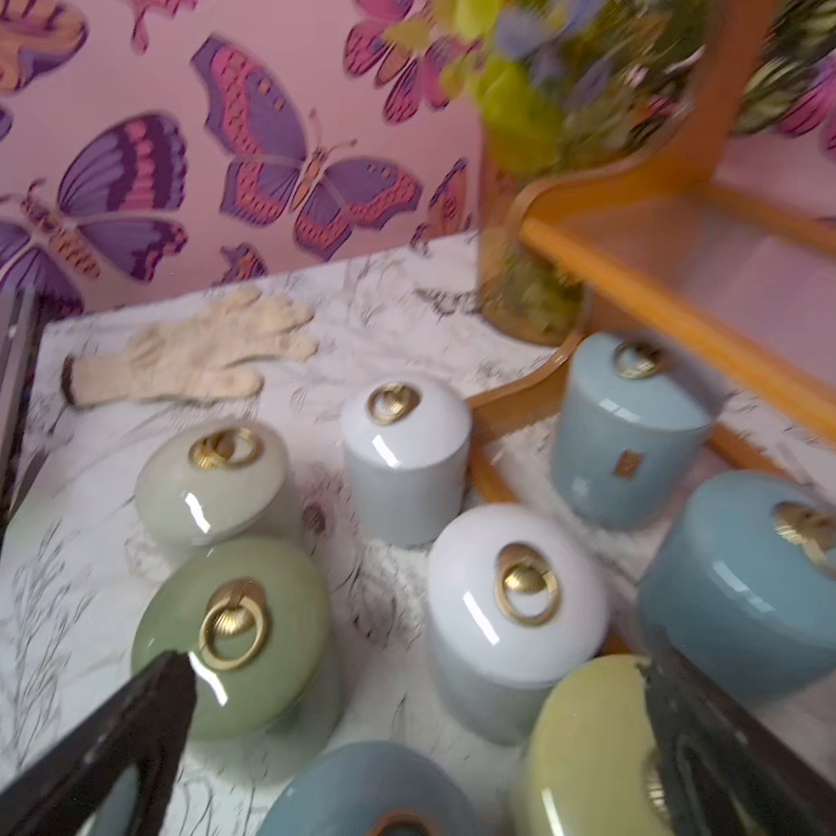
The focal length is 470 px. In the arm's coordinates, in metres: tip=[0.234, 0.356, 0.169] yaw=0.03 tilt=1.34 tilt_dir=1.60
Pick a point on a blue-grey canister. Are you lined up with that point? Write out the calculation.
Blue-grey canister: at (359, 788)
Going straight down, the gripper lands at: (417, 788)
Gap right in the picture ≈ -0.017 m
Gap up in the picture ≈ 0.000 m
Picture right, in the arm's axes = (cos(yaw), sin(yaw)) = (cos(0.03), sin(0.03)) = (1.000, 0.030)
Picture up, in the arm's axes = (-sin(yaw), cos(yaw)) = (-0.030, 1.000)
Move = gap right × picture right + gap up × picture up = -0.017 × (1.000, 0.030) + 0.000 × (-0.030, 1.000) = (-0.017, -0.001) m
Goal = tip + move = (0.234, 0.356) + (-0.017, -0.001) = (0.217, 0.355) m
Length of the move = √((-0.017)² + (-0.001)²) = 0.017 m
Lined up (within 0.02 m)? 0.017 < 0.02, so yes
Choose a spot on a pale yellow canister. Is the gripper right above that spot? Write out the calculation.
Pale yellow canister: at (575, 747)
Going straight down, the gripper lands at: (417, 788)
Gap right in the picture ≈ 0.049 m
Gap up in the picture ≈ 0.010 m
Picture right, in the arm's axes = (cos(yaw), sin(yaw)) = (cos(0.03), sin(0.03)) = (1.000, 0.030)
Picture up, in the arm's axes = (-sin(yaw), cos(yaw)) = (-0.030, 1.000)
Move = gap right × picture right + gap up × picture up = 0.049 × (1.000, 0.030) + 0.010 × (-0.030, 1.000) = (0.049, 0.011) m
Goal = tip + move = (0.234, 0.356) + (0.049, 0.011) = (0.283, 0.367) m
Length of the move = √(0.049² + 0.011²) = 0.050 m
Lined up (within 0.02 m)? 0.050 ≥ 0.02, so no
